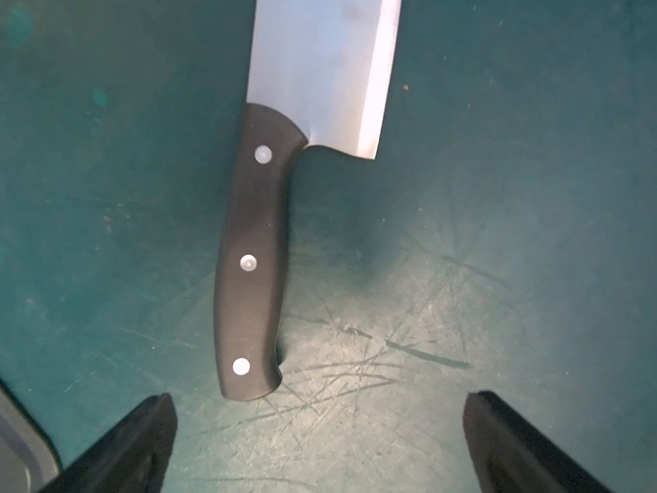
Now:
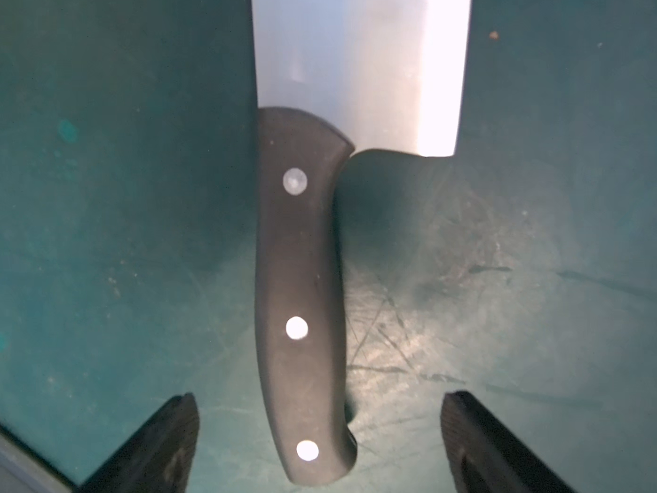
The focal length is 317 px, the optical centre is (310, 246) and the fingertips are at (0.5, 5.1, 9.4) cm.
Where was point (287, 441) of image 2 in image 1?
[226, 356]
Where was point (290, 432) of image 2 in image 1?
[230, 349]
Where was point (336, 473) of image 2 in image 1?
[261, 390]
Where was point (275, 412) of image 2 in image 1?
[220, 331]
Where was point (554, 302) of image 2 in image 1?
[437, 278]
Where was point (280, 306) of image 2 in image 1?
[238, 245]
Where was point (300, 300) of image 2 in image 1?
[254, 242]
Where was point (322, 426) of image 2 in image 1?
[256, 347]
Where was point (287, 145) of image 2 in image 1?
[262, 129]
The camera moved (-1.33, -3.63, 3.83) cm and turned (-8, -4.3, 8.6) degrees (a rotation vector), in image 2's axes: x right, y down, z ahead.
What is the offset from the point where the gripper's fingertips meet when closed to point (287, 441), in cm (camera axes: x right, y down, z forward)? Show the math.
In image 1: (226, 356)
Lens distortion: small
Without the rotation = (226, 356) rotated by (8, 4.3, -8.6) degrees = (267, 316)
Parallax in y = 316 - 441 = -125 px
Pixels from centre = 316 - 246 = 70 px
Depth = (focal length * move down - pixels from centre * move ahead) / parallax = (317 * (-3.63) - 70 * 3.83) / (-125) = (-1150.71 - 268.1) / (-125) = -1418.81 / (-125) = 11.4 cm
Right of the camera: about -0.8 cm
Down from the camera: about 6.5 cm
From the fingertips = (right, down, depth) - fingertips = (-0.8, 6.5, 11.4) - (0.5, 5.1, 9.4) = (-1.3, 1.4, 2.0) cm
Between the fingers? no
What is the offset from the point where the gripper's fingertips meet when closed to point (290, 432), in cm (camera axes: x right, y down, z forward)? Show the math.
In image 1: (230, 349)
Lens distortion: small
Without the rotation = (230, 349) rotated by (8, 4.3, -8.6) degrees = (269, 309)
Parallax in y = 309 - 432 = -123 px
Pixels from centre = 309 - 246 = 63 px
Depth = (focal length * move down - pixels from centre * move ahead) / parallax = (317 * (-3.63) - 63 * 3.83) / (-123) = (-1150.71 - 241.29) / (-123) = -1392 / (-123) = 11.3 cm
Right of the camera: about -0.7 cm
Down from the camera: about 6.2 cm
From the fingertips = (right, down, depth) - fingertips = (-0.7, 6.2, 11.3) - (0.5, 5.1, 9.4) = (-1.2, 1.1, 1.9) cm
Between the fingers? maybe
